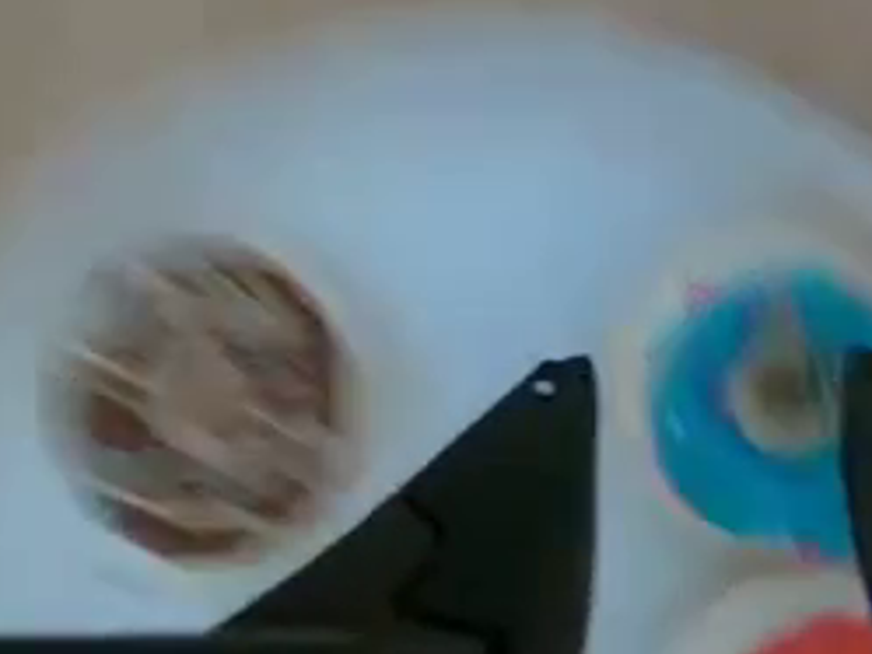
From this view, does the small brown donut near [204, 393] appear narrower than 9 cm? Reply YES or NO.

YES

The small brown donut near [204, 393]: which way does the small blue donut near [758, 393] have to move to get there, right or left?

left

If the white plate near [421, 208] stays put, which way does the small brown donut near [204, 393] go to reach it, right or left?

right

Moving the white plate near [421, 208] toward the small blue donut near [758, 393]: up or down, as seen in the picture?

down

